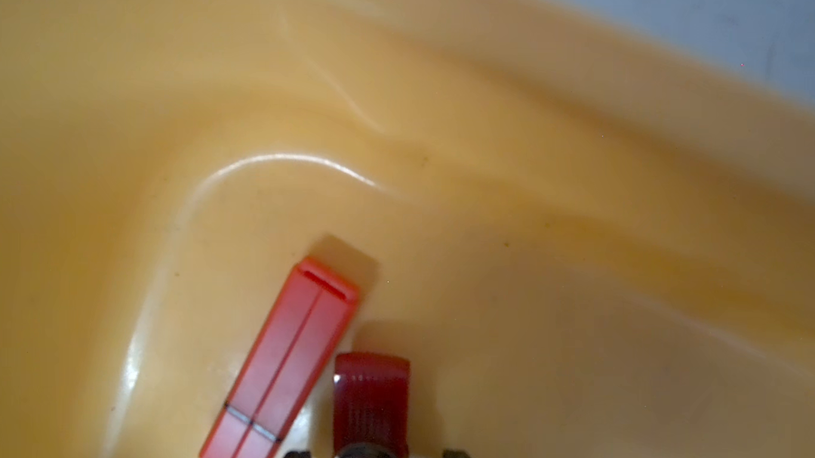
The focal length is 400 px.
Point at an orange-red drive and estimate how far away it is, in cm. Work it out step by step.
Pixel: (281, 373)
Edges: (248, 358), (310, 391)
Apparent size = sqrt((310 - 248)^2 + (391 - 358)^2) = 70 px
Real size: about 1.6 cm
Depth = focal length * real size / apparent size = 400 * 1.6 / 70 = 9.1 cm
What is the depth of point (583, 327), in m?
0.092
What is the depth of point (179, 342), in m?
0.103
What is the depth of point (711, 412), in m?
0.092
